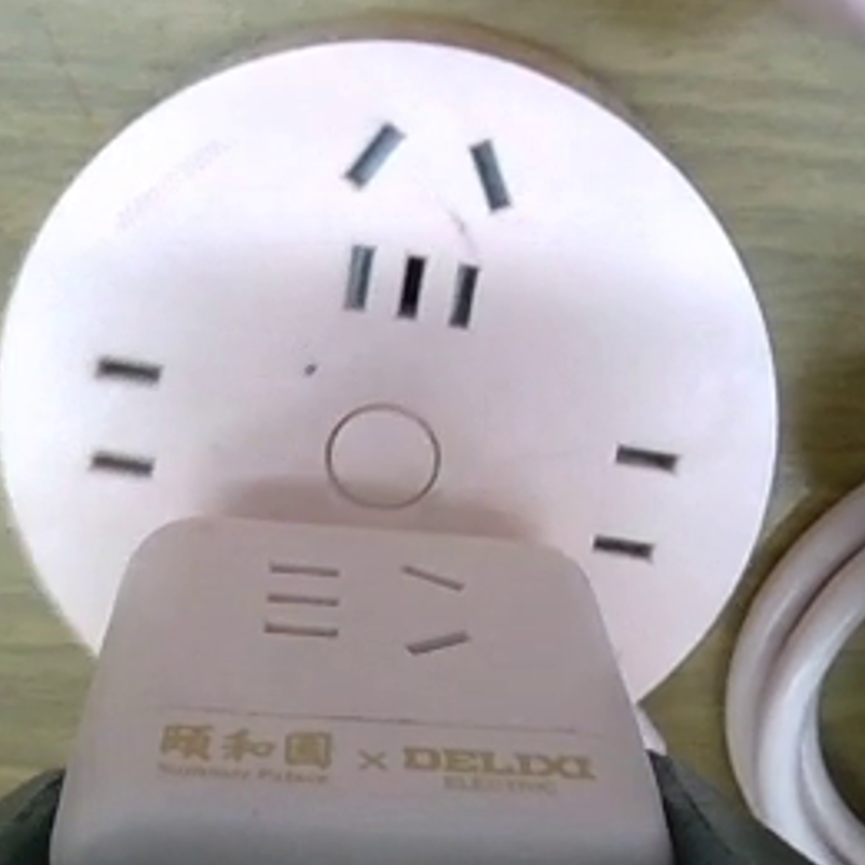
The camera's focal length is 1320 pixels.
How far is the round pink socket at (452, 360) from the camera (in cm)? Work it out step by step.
Actual size ≈ 9.5 cm
Endpoints: (7, 320), (773, 390)
Size in the image = √((773 − 7)² + (390 − 320)²) = 769 px
Distance from the camera = focal length × actual size ÷ size in the image = 1320 × 9.5 ÷ 769 = 16.3 cm
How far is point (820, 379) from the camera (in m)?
0.190
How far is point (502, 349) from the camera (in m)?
0.160
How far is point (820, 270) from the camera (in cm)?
18.3
